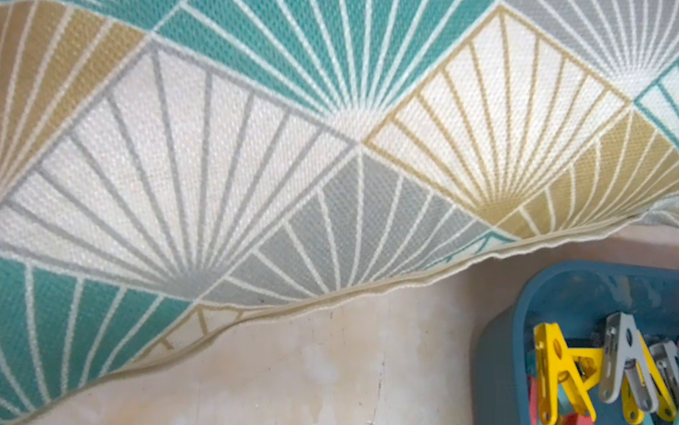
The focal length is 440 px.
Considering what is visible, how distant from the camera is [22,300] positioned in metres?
0.128

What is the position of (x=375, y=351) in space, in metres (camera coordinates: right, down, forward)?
(0.021, 0.080, 0.265)

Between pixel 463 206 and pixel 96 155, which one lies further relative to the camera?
pixel 463 206

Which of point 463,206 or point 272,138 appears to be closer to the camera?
point 272,138

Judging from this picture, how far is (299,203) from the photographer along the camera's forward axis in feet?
0.506

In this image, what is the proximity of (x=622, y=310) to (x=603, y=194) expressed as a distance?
11.8 centimetres

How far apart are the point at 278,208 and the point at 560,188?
0.404ft

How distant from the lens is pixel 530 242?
0.712 feet

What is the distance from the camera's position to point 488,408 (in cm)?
23.8

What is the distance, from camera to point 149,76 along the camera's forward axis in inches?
5.45

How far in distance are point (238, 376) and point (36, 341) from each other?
0.408 feet

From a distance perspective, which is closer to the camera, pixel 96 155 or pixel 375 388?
pixel 96 155

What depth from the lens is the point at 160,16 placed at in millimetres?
141

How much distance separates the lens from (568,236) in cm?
23.2

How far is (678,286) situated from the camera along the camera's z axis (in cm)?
26.6

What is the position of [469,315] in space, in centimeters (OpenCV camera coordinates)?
(8.5, 6.4, 29.2)

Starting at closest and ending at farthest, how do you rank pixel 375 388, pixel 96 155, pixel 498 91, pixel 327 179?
1. pixel 96 155
2. pixel 327 179
3. pixel 498 91
4. pixel 375 388

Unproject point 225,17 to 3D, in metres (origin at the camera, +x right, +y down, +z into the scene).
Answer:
(-0.036, -0.056, 0.146)

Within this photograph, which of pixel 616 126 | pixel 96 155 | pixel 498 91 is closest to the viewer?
pixel 96 155

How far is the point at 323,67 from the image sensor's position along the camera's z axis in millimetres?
154

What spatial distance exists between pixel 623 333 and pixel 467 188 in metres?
0.183

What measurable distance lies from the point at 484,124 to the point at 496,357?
122 mm

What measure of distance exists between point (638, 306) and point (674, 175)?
3.76 inches
